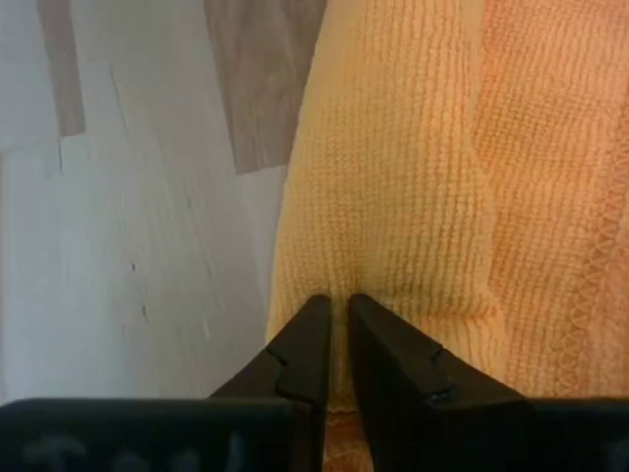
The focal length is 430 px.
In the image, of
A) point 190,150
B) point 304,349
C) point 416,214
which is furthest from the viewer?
point 190,150

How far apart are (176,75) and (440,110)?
75mm

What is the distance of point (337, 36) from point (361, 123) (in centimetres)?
2.5

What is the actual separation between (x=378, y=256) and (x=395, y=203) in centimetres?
1.3

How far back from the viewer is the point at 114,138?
120 mm

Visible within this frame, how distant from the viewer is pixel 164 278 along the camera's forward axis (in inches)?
4.47

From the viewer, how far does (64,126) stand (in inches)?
4.77

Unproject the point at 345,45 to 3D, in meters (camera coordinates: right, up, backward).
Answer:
(0.008, 0.048, -0.108)

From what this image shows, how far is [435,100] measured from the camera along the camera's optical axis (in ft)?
0.33

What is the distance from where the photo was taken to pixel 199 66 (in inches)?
4.82

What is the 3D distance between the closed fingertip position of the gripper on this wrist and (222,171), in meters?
0.05

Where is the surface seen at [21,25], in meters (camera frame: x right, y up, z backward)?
(-0.090, 0.065, -0.126)

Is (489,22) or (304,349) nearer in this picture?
(304,349)

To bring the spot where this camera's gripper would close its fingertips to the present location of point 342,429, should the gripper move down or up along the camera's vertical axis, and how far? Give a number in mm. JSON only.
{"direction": "down", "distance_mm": 25}

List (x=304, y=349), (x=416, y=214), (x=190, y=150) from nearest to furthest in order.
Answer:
(x=304, y=349) < (x=416, y=214) < (x=190, y=150)

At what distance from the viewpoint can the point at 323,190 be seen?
10.4cm

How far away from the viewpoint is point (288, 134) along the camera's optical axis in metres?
0.12

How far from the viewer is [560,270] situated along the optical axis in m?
0.11

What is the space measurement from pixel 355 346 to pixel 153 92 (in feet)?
0.30

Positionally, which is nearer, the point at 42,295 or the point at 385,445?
the point at 385,445

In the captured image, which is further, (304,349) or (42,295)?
(42,295)

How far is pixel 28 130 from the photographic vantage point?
0.397 ft

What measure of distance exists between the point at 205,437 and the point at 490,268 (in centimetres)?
8.5

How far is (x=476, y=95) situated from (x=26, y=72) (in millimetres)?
129

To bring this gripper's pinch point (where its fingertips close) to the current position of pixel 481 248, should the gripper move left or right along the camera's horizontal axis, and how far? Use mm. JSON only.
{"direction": "right", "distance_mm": 32}

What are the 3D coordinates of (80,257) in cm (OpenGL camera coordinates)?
(-6.5, -0.6, -11.5)

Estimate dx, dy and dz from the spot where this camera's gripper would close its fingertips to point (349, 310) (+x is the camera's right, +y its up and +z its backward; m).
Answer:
(0.002, 0.001, 0.007)
